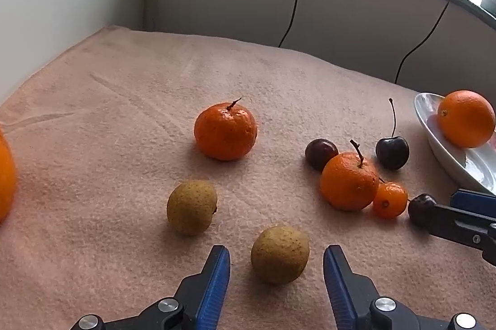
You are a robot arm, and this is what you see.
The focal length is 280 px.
Q1. Let me know whether the brown longan located at (279, 253) exceeds 6 centimeters in width. Write 1 for yes and 0 for no.
A1. 0

Q2. hey which is further back, the kumquat located at (390, 200) or the brown longan located at (279, 253)
A2. the kumquat

Q3. Estimate the distance from the camera to the pink cloth located at (102, 99). In cm, please.
A3. 19.4 centimeters

